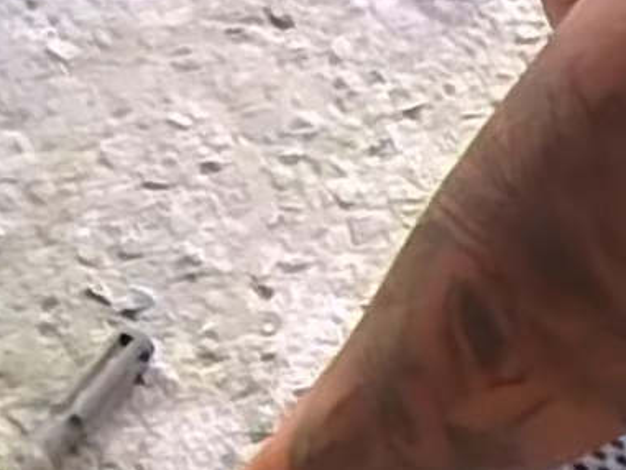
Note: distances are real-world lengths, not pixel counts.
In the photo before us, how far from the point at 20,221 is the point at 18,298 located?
4.8cm

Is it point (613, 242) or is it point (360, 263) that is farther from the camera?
point (360, 263)

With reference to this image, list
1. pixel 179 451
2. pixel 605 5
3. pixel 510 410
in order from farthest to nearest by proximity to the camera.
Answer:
pixel 179 451 > pixel 510 410 > pixel 605 5

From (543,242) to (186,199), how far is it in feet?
1.301

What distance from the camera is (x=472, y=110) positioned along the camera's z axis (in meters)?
0.706

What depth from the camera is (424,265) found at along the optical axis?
0.984ft

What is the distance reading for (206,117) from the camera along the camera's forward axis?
2.274 ft

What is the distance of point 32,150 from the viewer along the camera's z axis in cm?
68.0

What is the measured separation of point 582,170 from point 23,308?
0.402 m

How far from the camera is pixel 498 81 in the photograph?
2.382ft

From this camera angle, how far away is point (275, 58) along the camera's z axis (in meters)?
0.727

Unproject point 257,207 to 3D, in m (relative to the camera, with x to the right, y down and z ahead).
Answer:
(-0.028, -0.014, 0.651)

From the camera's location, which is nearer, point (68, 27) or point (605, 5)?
point (605, 5)

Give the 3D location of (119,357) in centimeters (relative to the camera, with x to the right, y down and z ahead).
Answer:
(-8.7, 5.5, 57.3)

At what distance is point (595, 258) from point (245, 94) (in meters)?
0.453

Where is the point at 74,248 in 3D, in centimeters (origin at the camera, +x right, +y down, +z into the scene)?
(-11.9, 0.7, 63.7)

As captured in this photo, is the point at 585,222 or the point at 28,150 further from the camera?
the point at 28,150

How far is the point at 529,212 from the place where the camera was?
0.274 metres

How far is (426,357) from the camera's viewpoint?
0.294 meters

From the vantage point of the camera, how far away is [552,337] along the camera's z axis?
27.9 centimetres

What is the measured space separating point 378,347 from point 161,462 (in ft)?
0.886

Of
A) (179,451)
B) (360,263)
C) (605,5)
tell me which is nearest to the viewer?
(605,5)

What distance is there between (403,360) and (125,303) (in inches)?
13.19
